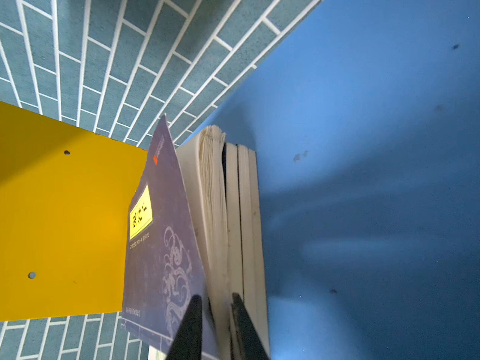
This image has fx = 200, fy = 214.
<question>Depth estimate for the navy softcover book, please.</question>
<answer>Approx. 134 millimeters.</answer>
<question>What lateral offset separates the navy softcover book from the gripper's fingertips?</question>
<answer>Left 30 millimeters.</answer>
